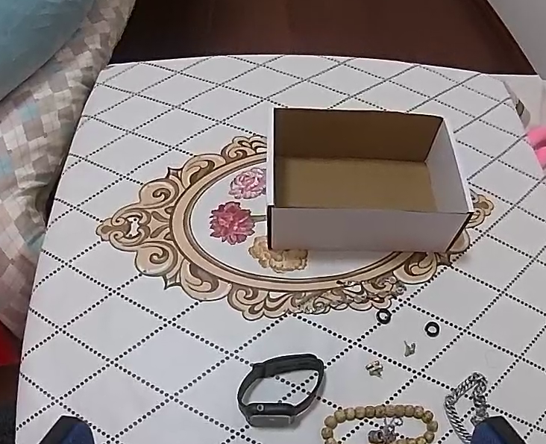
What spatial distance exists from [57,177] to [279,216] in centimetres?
32.2

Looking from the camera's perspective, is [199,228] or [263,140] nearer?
[199,228]

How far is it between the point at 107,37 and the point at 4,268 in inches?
16.03

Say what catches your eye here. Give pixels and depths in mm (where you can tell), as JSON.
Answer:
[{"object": "box", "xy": [370, 182], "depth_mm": 469}, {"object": "black watch", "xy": [280, 389], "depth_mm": 356}, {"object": "bead bracelet", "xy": [381, 430]}]

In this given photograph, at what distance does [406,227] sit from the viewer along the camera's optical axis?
15.43 inches

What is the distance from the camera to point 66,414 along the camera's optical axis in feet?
1.110

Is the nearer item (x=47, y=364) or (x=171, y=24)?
(x=47, y=364)

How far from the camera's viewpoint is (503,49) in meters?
1.353

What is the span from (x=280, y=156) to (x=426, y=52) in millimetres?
1084

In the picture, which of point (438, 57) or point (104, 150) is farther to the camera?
point (438, 57)

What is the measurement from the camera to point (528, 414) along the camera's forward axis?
340 millimetres

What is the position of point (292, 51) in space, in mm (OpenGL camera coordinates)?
(55, 510, -1302)

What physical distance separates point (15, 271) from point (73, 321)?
0.126 meters

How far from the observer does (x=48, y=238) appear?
17.03 inches

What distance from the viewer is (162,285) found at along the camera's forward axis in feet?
1.334

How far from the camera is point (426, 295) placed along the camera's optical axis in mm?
403

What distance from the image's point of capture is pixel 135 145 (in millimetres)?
499

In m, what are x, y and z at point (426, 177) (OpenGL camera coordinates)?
(0.165, 0.051, -0.476)
